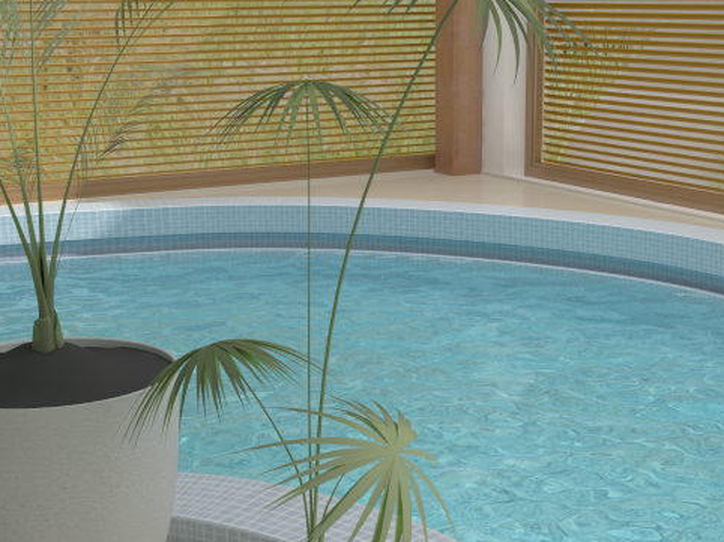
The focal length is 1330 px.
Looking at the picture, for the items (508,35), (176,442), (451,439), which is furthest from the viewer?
(508,35)

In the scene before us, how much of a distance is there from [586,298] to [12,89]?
11.8 m

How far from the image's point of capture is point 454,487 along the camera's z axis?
5.04 m

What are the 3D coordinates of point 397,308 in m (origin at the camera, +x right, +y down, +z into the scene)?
(0.21, 0.22, 7.87)

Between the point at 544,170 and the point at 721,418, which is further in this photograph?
the point at 544,170

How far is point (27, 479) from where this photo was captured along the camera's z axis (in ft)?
10.2

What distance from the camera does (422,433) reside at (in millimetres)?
5655

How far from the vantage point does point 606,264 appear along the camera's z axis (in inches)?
348

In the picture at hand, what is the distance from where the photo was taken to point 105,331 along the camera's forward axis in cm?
741

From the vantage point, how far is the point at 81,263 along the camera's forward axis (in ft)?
30.4

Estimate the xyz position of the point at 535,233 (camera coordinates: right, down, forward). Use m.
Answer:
(1.17, -0.25, 8.99)

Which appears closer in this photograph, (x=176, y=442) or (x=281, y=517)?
(x=176, y=442)

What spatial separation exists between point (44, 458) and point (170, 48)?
14.7m

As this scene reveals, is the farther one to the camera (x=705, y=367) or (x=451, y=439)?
(x=705, y=367)

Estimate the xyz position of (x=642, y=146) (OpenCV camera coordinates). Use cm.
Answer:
(343, -153, 1628)

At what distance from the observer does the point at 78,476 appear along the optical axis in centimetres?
315

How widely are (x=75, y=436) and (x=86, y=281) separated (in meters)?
5.68

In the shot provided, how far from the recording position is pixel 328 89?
2.89m

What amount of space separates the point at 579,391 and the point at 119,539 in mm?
3379

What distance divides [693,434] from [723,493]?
67cm

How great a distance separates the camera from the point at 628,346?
6998mm

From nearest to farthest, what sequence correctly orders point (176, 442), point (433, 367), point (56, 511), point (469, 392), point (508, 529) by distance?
point (56, 511), point (176, 442), point (508, 529), point (469, 392), point (433, 367)

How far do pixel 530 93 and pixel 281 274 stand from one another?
349 centimetres
